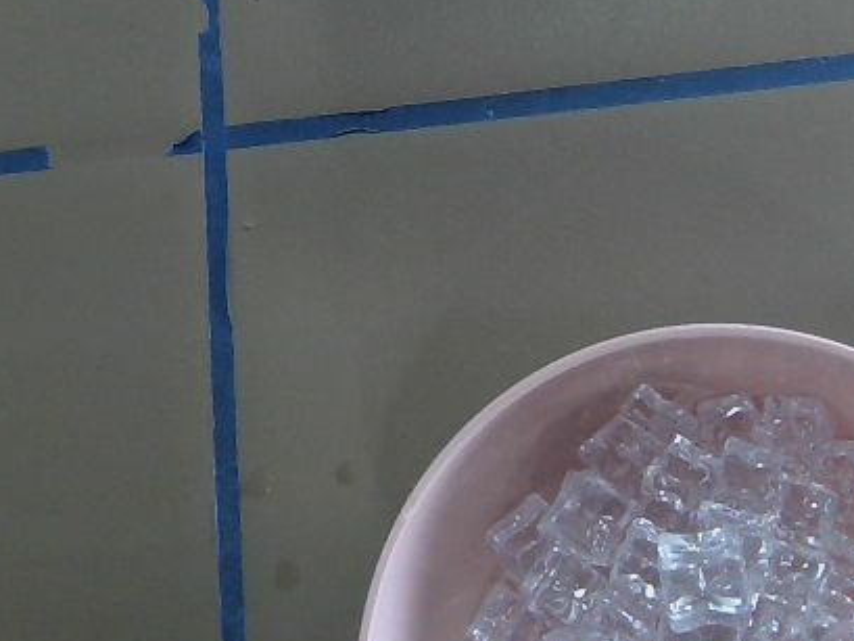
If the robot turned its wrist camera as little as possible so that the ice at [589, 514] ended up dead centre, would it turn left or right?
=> Right
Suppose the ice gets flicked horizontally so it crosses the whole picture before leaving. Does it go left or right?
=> Left
